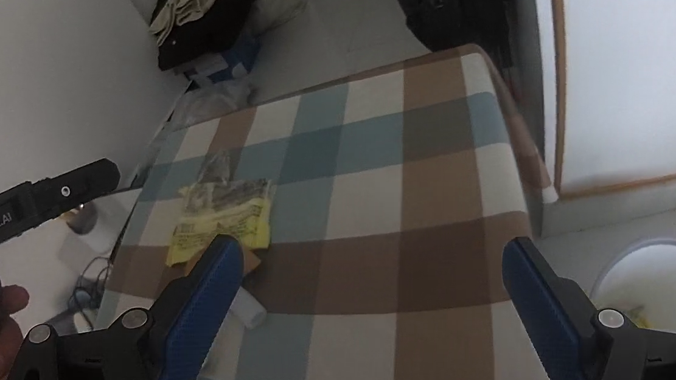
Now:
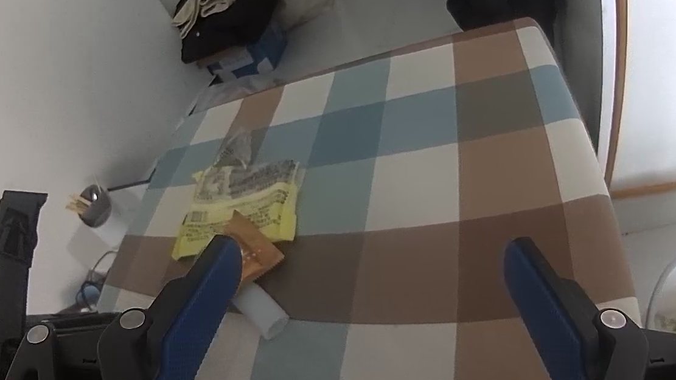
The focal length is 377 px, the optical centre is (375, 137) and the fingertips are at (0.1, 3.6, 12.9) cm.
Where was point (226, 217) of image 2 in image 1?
[210, 228]
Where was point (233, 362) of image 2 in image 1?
[224, 348]
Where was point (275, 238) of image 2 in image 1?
[253, 246]
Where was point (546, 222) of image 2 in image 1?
[470, 233]
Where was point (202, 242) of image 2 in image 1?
[192, 250]
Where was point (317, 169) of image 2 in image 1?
[286, 185]
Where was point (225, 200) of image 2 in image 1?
[209, 213]
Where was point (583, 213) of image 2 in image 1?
[500, 226]
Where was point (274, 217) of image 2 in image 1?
[251, 229]
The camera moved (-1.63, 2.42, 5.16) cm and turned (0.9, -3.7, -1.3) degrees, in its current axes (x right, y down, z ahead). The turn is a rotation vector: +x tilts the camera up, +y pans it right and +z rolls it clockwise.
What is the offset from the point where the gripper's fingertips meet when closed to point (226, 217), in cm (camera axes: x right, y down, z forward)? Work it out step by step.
In image 1: (210, 228)
Lens distortion: too large to triangulate
Depth by eye ≈ 29.4 cm
Right of the camera ≈ -12.5 cm
Down from the camera ≈ 6.7 cm
Offset = (right, down, depth) − fingertips = (-12.5, 6.7, 29.4) − (0.1, 3.6, 12.9) = (-12.6, 3.1, 16.5) cm
If I closed now, would that point be between the fingertips? no
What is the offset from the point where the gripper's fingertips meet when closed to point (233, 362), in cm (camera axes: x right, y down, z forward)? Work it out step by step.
In image 1: (224, 348)
Lens distortion: too large to triangulate
Depth by eye ≈ 20.2 cm
Right of the camera ≈ -9.2 cm
Down from the camera ≈ 14.8 cm
Offset = (right, down, depth) − fingertips = (-9.2, 14.8, 20.2) − (0.1, 3.6, 12.9) = (-9.3, 11.2, 7.3) cm
If I closed now, would that point be between the fingertips? no
